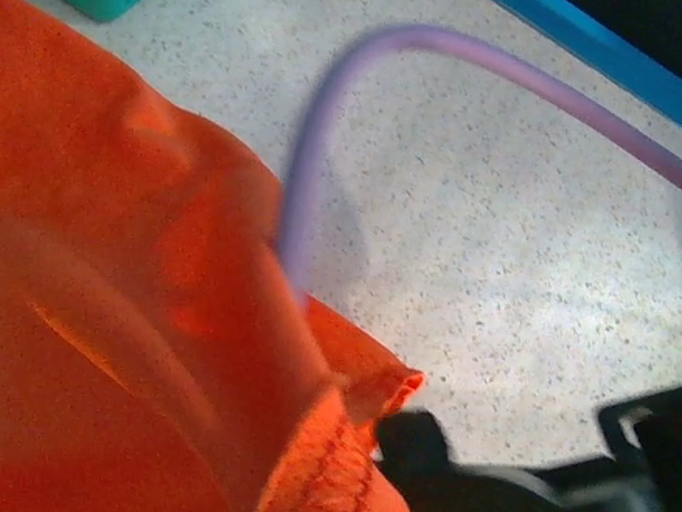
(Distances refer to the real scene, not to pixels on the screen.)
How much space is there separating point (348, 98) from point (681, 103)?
331 mm

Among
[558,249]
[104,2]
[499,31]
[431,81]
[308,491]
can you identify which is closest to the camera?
[308,491]

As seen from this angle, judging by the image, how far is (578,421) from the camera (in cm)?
40.0

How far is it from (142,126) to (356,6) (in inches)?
10.39

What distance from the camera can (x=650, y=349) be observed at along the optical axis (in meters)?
0.44

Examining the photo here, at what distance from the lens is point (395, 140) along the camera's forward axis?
0.47m

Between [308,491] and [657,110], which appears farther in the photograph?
[657,110]

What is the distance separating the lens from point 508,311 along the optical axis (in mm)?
424

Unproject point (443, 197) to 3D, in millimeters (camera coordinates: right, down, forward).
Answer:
(75, -42, 454)

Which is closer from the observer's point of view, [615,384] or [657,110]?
[615,384]

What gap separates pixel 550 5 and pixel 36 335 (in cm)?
54.0

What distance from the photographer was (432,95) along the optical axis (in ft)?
1.63

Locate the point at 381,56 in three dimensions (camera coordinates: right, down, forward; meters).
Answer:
(0.032, -0.159, 0.498)

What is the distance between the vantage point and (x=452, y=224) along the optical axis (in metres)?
0.45

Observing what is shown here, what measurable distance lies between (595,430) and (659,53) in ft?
1.26

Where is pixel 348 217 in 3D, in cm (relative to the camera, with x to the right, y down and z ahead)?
(0.5, -2.6, 42.4)

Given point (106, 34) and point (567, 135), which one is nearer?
point (106, 34)

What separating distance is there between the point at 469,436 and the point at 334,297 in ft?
0.40

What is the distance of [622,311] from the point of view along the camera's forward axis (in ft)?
1.48

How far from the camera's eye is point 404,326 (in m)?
0.40

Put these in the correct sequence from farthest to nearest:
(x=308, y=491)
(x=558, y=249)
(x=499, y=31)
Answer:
(x=499, y=31) → (x=558, y=249) → (x=308, y=491)

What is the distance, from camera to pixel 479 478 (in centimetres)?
12.4

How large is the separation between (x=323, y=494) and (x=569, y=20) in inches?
24.31
